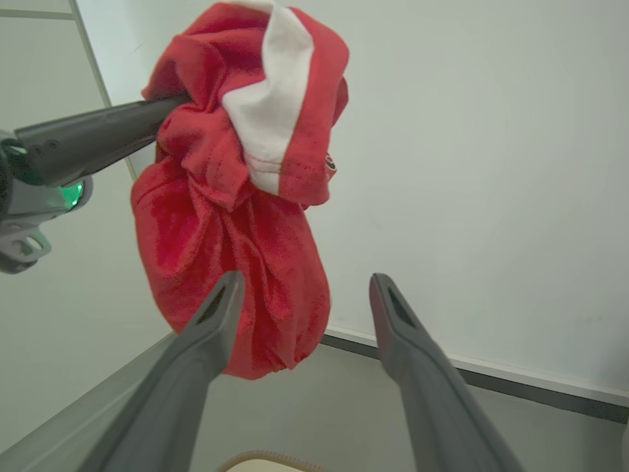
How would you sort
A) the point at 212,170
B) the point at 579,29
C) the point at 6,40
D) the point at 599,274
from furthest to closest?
the point at 6,40, the point at 599,274, the point at 579,29, the point at 212,170

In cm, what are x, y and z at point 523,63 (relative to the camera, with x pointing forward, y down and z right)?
(44.0, -23.4, 28.3)

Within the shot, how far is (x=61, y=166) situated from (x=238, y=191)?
109mm

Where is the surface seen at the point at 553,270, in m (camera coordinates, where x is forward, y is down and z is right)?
(0.509, 0.056, 0.389)

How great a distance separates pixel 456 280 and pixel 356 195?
255 millimetres

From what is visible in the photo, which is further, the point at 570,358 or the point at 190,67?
the point at 570,358

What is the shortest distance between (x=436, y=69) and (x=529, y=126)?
6.28 inches

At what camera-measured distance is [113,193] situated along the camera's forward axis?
0.81 meters

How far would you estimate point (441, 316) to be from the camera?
0.65 m

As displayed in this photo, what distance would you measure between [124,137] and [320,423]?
68.6 cm

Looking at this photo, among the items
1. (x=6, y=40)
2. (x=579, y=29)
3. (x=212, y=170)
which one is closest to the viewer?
(x=212, y=170)

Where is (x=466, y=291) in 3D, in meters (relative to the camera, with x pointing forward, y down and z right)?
(0.602, 0.106, 0.291)

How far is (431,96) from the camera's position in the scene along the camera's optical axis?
516mm

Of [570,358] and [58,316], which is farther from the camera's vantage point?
[58,316]

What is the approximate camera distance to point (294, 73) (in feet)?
0.45

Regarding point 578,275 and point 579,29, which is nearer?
point 579,29

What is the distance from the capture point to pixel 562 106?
1.420ft

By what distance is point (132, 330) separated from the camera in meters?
0.84

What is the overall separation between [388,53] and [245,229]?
0.49 metres

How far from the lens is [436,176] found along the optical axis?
55.7 centimetres

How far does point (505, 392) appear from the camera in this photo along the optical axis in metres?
0.63

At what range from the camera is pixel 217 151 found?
146 millimetres

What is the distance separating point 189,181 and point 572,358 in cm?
69.3
